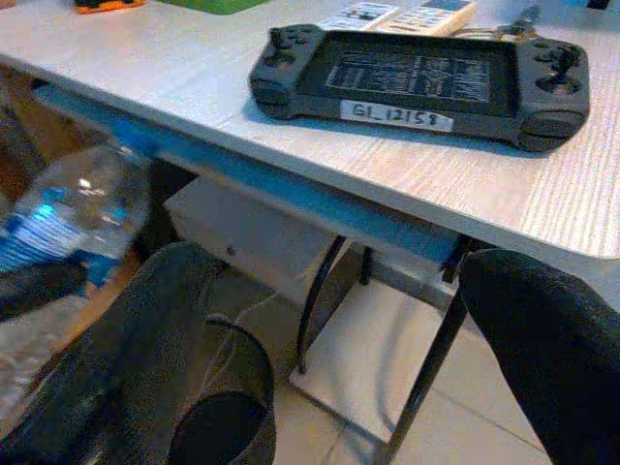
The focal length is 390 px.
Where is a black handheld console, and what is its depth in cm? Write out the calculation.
Location: (521, 94)
Edge pixels: (250, 78), (588, 97)
Span in the image = √((588 − 250)² + (97 − 78)²) = 339 px
Physical span ≈ 19.9 cm
Distance = focal length × physical span ÷ span in the image = 390 × 19.9 ÷ 339 = 22.9 cm
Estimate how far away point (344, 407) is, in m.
0.781
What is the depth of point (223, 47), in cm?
38.0
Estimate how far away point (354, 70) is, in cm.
26.0
